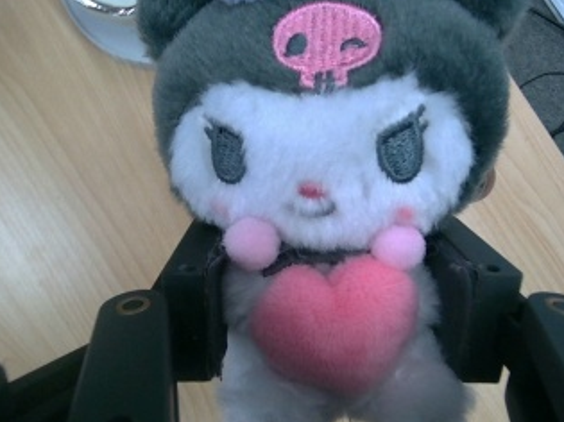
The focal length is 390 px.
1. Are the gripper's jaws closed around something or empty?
The jaws are closed around the toy's body.
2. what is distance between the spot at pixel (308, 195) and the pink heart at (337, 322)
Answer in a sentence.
As the crow flies, the spot at pixel (308, 195) to the pink heart at (337, 322) is 2.4 centimetres.
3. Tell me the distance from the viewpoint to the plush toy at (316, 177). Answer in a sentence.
In this image, the depth of the plush toy at (316, 177) is roughly 7.2 centimetres.
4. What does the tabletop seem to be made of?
It seems to be made of light wood or a wood-look laminate.
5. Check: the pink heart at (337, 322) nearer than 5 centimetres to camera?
no
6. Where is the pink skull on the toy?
The pink skull is on the front of the toy's dark hood, above its face.
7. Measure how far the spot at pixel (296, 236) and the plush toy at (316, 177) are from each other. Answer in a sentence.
The straight-line distance between the spot at pixel (296, 236) and the plush toy at (316, 177) is 1.3 centimetres.
